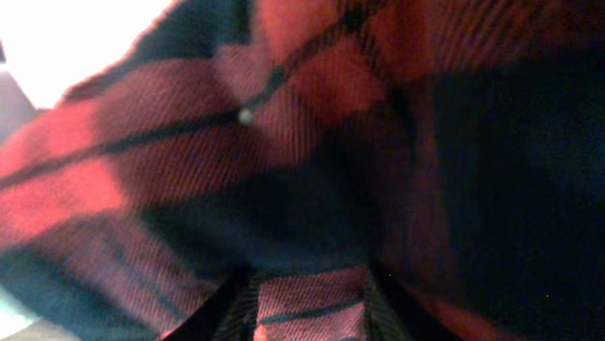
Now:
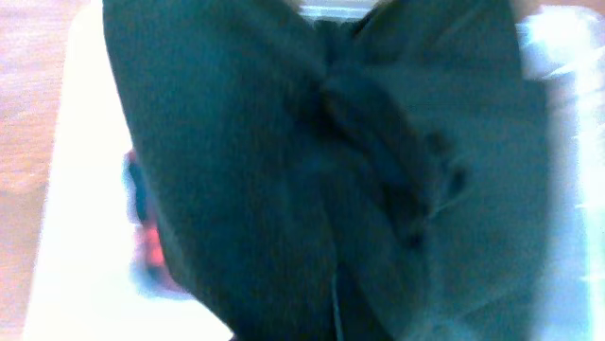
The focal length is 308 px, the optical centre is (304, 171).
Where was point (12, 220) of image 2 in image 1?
out of view
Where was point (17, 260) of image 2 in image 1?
out of view
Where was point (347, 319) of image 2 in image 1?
on the gripper
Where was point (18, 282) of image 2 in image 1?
out of view
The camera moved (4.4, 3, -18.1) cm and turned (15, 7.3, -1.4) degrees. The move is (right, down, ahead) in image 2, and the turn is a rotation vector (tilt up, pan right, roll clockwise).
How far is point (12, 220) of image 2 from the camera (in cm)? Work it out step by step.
Match in image 1: out of view, so can't triangulate
Estimated depth ≈ 34.6 cm
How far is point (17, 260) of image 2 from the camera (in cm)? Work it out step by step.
Match in image 1: out of view, so can't triangulate
Estimated depth ≈ 34.2 cm
